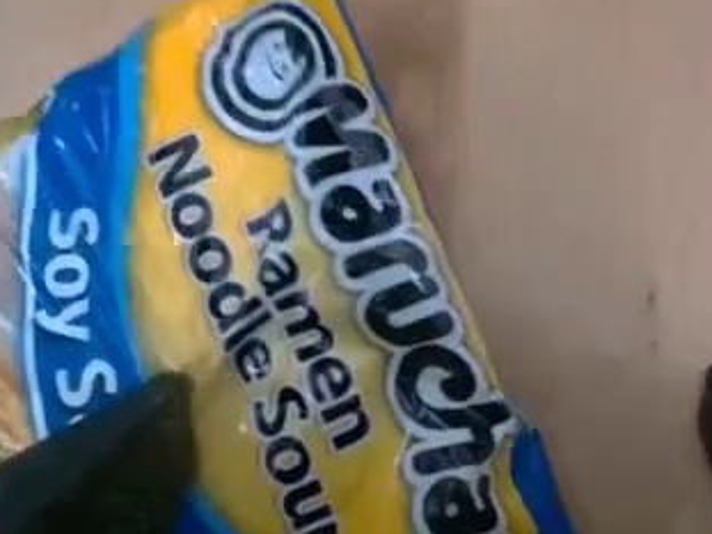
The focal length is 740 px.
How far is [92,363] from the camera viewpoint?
0.108 metres

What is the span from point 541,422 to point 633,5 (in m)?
0.072

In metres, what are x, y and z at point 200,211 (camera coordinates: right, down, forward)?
(-0.022, -0.008, 0.107)

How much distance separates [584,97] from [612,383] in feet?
0.159

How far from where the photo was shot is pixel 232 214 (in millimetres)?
106

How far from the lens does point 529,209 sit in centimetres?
12.3

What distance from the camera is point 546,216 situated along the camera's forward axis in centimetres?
12.2

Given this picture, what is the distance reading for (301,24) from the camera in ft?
0.353

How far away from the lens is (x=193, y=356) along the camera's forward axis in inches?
4.11

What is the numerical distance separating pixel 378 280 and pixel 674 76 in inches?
2.44

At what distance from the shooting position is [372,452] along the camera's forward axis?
0.099 metres

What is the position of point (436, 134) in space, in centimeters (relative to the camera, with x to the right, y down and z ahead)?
(1.4, -2.4, 13.4)

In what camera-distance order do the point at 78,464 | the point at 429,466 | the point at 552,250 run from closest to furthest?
the point at 78,464 → the point at 429,466 → the point at 552,250

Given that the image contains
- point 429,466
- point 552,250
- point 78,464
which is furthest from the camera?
point 552,250

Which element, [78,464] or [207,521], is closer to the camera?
[78,464]

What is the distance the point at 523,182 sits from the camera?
0.125 m

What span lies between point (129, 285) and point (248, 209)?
2.1 cm

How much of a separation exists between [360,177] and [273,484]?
0.143 ft

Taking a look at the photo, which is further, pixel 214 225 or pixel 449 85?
pixel 449 85

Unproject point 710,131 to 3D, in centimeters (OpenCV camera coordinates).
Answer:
(5.6, -2.1, 11.6)

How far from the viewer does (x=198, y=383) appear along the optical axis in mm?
104

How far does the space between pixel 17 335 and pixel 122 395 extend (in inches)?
0.78

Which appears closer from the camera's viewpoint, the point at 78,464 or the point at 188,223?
the point at 78,464
